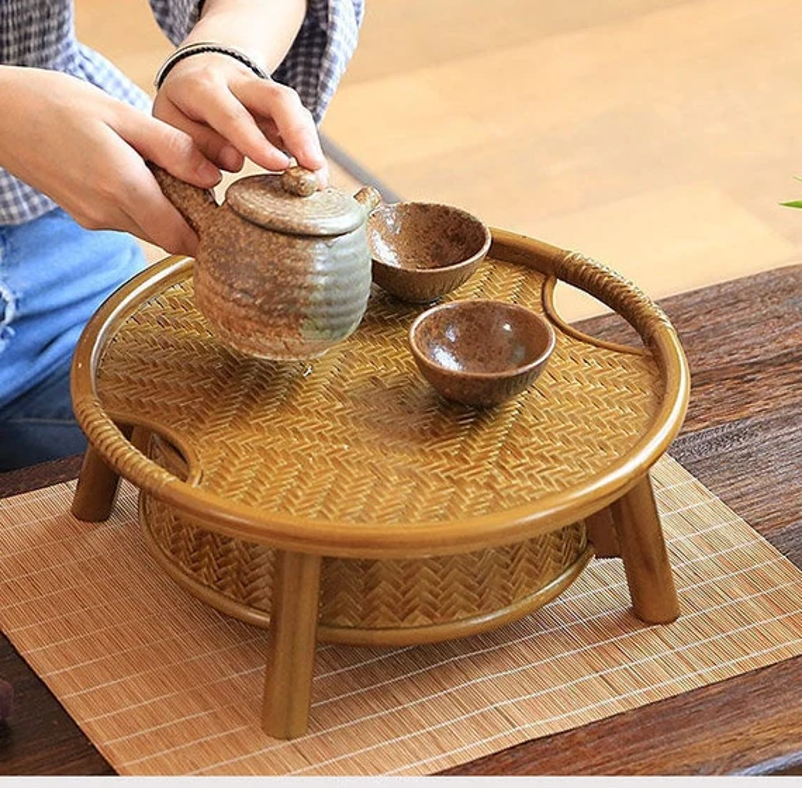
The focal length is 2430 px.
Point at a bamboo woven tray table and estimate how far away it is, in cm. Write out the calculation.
Pixel: (380, 466)
Edge pixels: (85, 466), (650, 466)
Apparent size = 650 - 85 = 565 px
True size ≈ 28.9 cm
Depth = focal length · true size / apparent size = 2430 · 28.9 / 565 = 124.3 cm
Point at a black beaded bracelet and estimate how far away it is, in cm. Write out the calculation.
Pixel: (201, 51)
Edge pixels: (162, 64), (263, 69)
Apparent size = √((263 - 162)² + (69 - 64)²) = 101 px
True size ≈ 5.8 cm
Depth = focal length · true size / apparent size = 2430 · 5.8 / 101 = 139.5 cm
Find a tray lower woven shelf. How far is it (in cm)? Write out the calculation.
Pixel: (367, 583)
Edge pixels: (152, 553), (570, 583)
Apparent size = √((570 - 152)² + (583 - 553)²) = 419 px
True size ≈ 21.4 cm
Depth = focal length · true size / apparent size = 2430 · 21.4 / 419 = 124.1 cm
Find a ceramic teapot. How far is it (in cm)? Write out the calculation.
Pixel: (279, 262)
Edge pixels: (155, 166), (355, 327)
Apparent size = √((355 - 155)² + (327 - 166)²) = 257 px
True size ≈ 13.0 cm
Depth = focal length · true size / apparent size = 2430 · 13.0 / 257 = 122.9 cm
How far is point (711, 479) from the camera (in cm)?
141.6
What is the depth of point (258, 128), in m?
1.305
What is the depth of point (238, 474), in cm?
120.5
